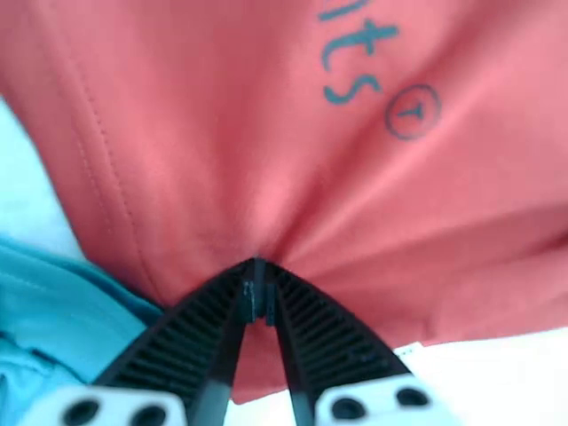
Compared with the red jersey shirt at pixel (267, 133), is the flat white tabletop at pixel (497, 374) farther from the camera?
yep

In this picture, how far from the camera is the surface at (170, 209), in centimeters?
Its depth is about 11.6 cm.

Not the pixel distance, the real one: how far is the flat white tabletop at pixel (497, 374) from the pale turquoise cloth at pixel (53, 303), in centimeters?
It comes to 14.7 cm.

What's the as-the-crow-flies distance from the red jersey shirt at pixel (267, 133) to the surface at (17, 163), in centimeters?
6.8 cm or so.

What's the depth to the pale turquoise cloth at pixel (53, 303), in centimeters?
That's 12.1 cm.

